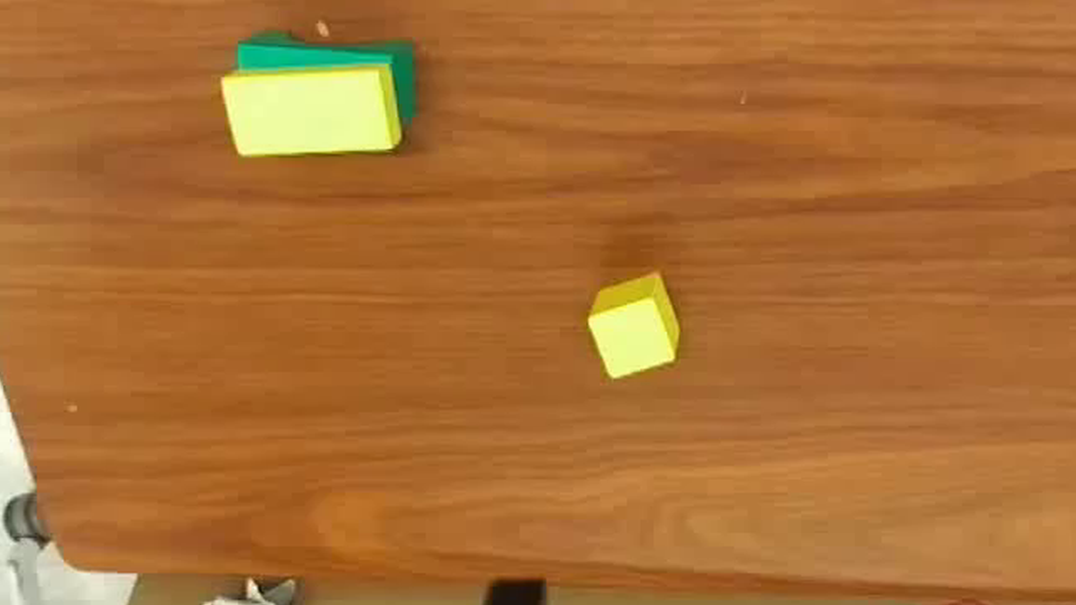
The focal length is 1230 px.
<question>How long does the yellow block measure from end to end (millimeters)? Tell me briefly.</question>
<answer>Estimated 63 mm.</answer>
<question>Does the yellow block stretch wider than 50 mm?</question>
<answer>No</answer>
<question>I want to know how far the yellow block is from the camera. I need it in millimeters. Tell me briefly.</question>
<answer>451 mm.</answer>
